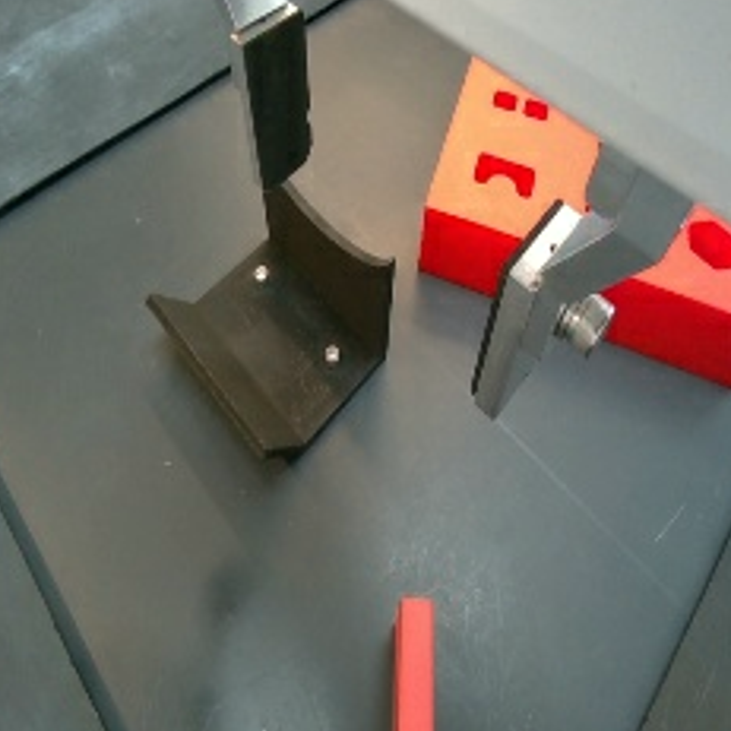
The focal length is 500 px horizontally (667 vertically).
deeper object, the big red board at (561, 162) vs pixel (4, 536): The big red board at (561, 162).
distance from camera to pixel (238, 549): 11.2 in.
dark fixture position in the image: (280, 346)
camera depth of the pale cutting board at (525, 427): No pale cutting board in view.
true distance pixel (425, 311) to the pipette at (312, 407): Not visible.
